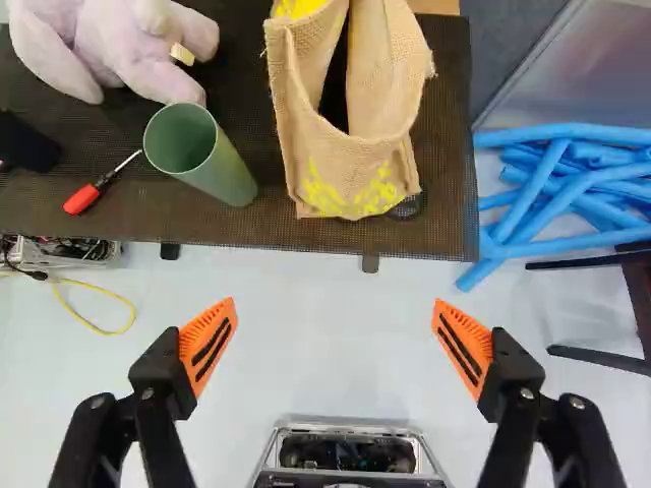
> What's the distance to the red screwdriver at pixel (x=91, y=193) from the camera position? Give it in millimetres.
429
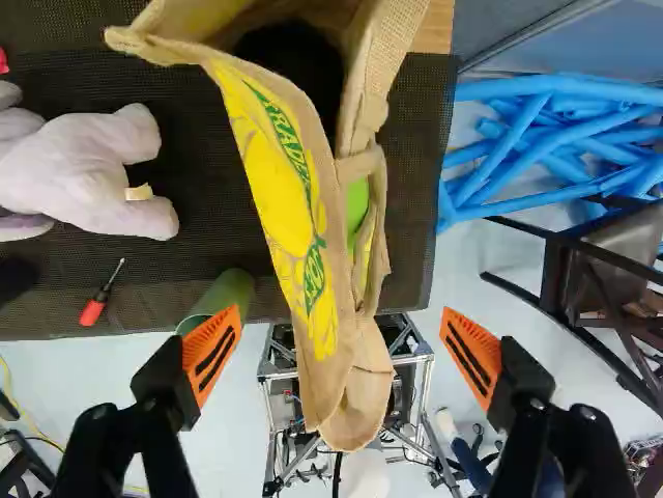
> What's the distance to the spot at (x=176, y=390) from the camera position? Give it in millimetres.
111
